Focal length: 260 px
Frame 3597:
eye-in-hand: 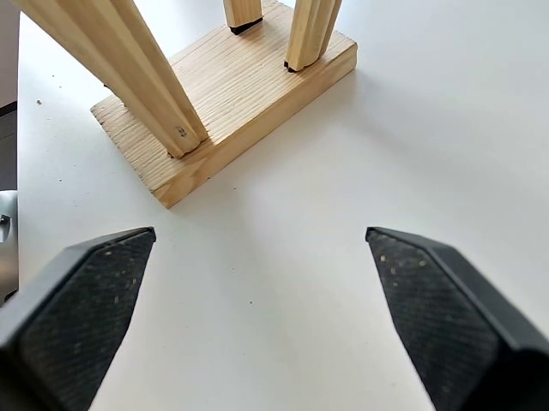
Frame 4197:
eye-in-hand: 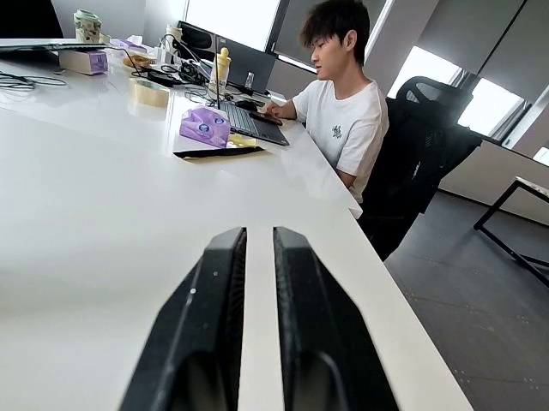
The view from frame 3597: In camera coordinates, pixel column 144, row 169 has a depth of 21 centimetres.
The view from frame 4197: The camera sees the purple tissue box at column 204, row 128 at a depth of 55 centimetres.
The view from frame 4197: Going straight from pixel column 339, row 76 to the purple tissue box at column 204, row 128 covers 54 centimetres.
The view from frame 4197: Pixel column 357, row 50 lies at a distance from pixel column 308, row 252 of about 97 centimetres.
